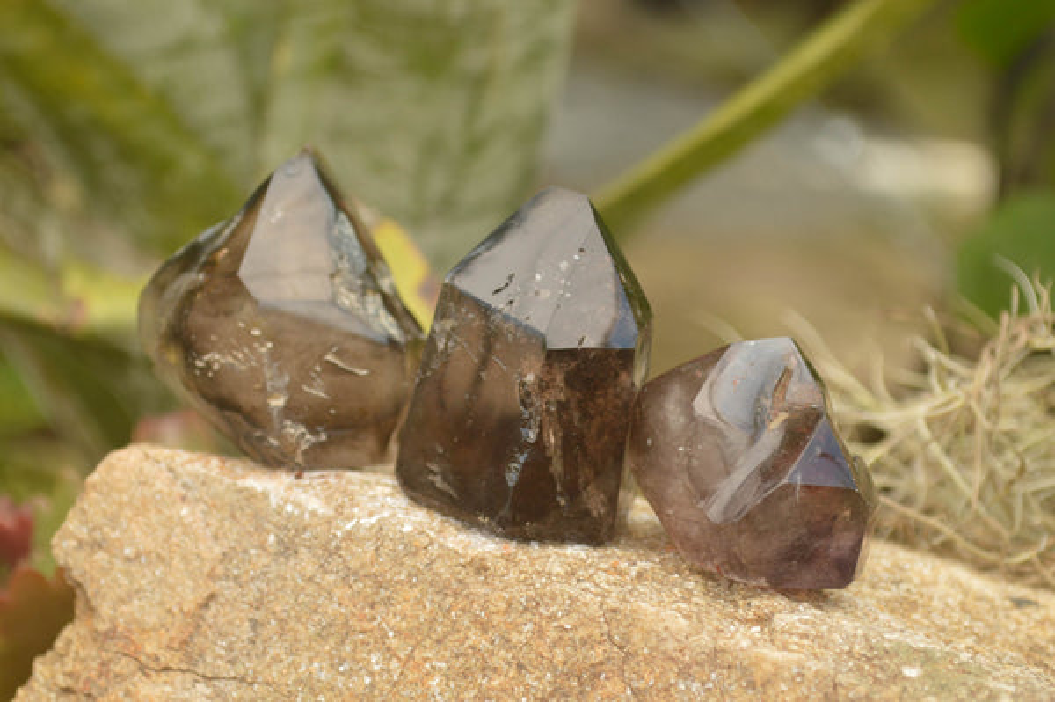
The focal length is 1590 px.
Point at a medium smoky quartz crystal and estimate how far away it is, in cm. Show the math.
Location: (530, 379)
Endpoints: (498, 530), (568, 192)
Span in the image = sqrt((568 - 498)**2 + (530 - 192)**2) = 345 px
Actual span ~ 5.2 cm
Distance from the camera = focal length * actual span / span in the image = 1590 * 5.2 / 345 = 24.0 cm
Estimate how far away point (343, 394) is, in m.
0.255
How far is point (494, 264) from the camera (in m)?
0.242
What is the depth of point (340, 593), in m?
0.242
